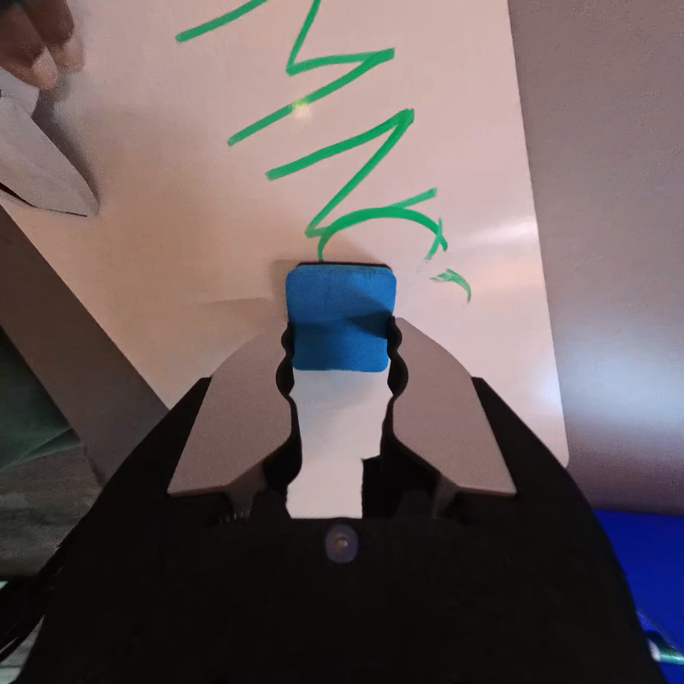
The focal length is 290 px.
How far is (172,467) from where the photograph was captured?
0.066 meters

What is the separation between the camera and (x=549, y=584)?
4.7 cm

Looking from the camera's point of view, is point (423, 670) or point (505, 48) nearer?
point (423, 670)

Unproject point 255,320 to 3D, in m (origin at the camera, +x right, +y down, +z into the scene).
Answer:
(-0.048, -0.012, 0.159)

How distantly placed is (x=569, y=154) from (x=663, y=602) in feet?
0.767

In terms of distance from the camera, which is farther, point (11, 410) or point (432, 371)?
point (11, 410)

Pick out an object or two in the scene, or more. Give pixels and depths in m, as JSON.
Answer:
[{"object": "zigzag green marker writing", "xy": [333, 148], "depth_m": 0.124}, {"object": "glossy white rounded-corner whiteboard", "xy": [185, 222], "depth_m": 0.139}]

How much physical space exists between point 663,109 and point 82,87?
23.6 centimetres

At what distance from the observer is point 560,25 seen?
10.5 cm

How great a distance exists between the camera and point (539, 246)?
0.137 meters

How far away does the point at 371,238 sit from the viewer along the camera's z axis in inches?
5.46

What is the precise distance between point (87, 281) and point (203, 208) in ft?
0.260

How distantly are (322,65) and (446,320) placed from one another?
12.3 cm

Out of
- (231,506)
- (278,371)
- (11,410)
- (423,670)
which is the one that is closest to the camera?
(423,670)

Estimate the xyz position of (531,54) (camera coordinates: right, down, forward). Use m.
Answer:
(0.072, -0.109, 0.109)

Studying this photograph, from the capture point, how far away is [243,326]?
6.33 inches

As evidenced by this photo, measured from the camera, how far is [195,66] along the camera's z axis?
0.375 feet

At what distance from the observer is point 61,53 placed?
10.4 cm
